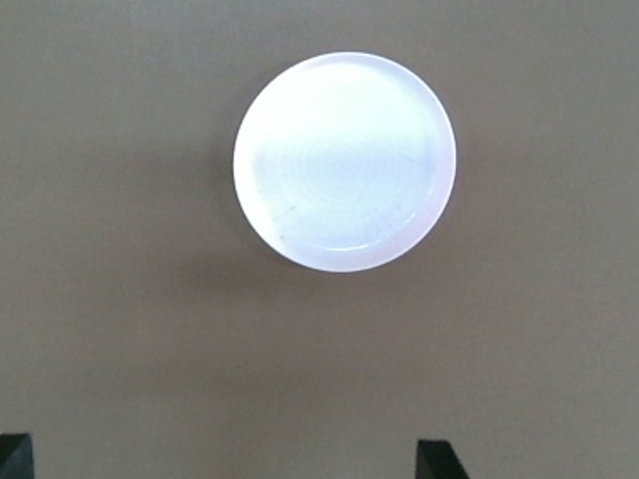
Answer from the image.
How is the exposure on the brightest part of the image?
Overexposed and washed out
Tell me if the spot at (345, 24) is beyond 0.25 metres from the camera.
yes
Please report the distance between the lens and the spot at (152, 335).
I'd say 0.589 metres.
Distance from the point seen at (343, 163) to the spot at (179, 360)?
Around 0.236 metres, point to point.
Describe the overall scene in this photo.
A round, pale dish sits on a plain brownish surface, seen from above. The tips of two dark gripper fingers show along the bottom edge. Nothing else is on the surface.
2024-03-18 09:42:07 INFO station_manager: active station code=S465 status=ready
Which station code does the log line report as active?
The active station code is S465.
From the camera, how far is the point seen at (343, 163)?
It's about 0.553 metres away.
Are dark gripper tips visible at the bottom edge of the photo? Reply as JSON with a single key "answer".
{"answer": "yes"}
